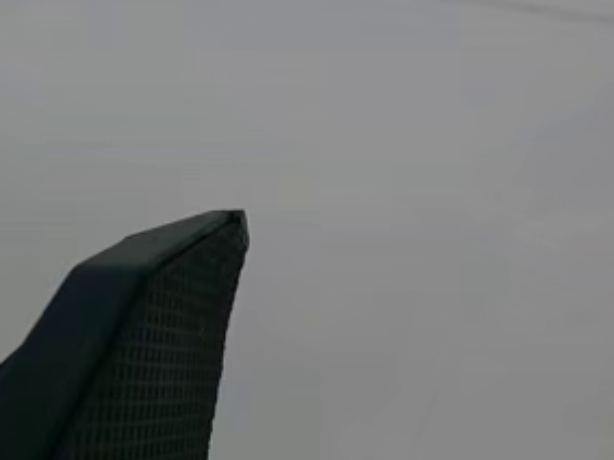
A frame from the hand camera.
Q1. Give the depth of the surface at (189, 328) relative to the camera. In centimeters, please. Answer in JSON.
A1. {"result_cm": 8.7}

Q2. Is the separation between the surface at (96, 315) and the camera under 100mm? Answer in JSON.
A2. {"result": true}

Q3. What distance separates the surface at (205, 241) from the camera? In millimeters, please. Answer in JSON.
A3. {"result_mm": 91}

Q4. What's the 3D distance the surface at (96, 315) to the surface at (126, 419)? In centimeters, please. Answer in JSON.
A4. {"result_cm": 0.9}

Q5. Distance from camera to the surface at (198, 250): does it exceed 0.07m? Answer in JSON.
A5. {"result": true}

